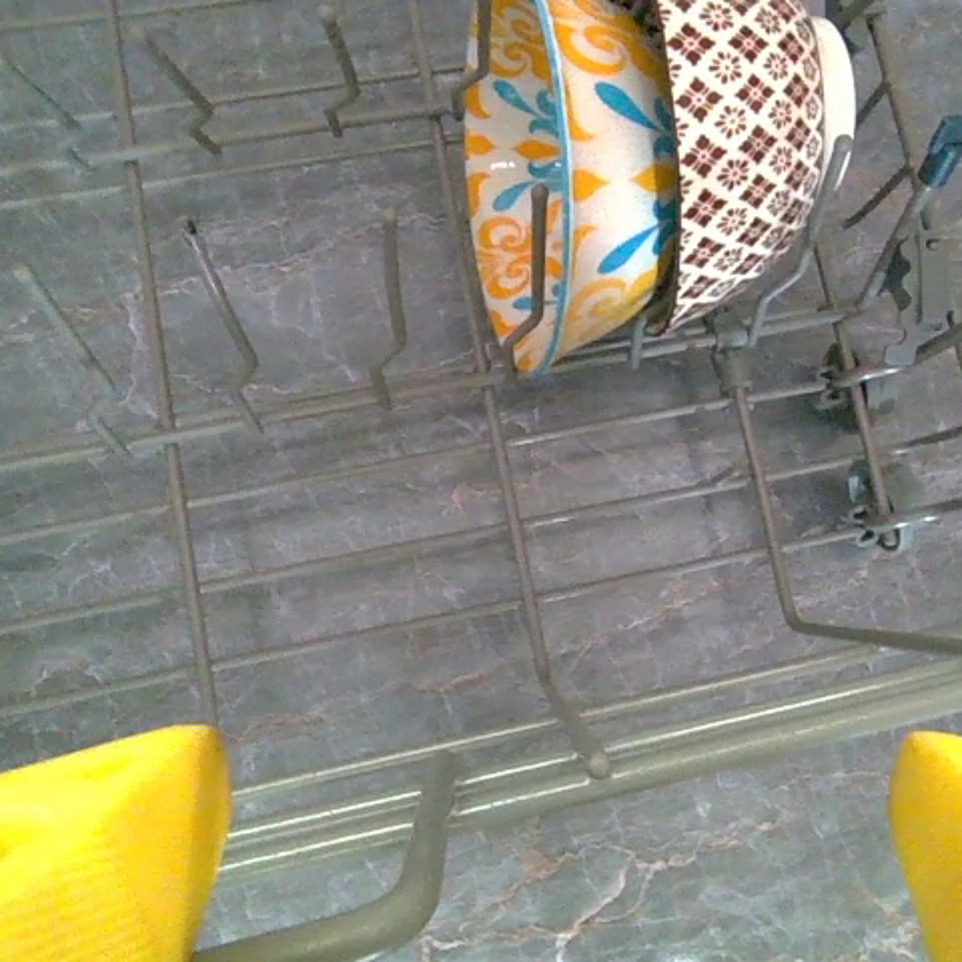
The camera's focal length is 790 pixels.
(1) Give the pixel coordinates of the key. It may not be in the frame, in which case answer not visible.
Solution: not visible
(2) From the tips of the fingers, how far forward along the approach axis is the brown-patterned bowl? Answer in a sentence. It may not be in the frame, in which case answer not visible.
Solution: Only counting the approach direction, the brown-patterned bowl is forward of the fingertip plane by 13.8 cm.
